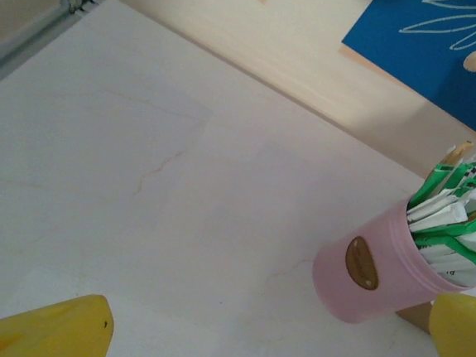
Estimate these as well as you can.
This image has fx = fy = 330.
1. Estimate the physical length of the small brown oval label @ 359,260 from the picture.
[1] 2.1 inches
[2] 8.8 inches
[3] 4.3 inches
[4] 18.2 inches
1
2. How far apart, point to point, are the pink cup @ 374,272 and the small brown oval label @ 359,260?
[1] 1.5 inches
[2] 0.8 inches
2
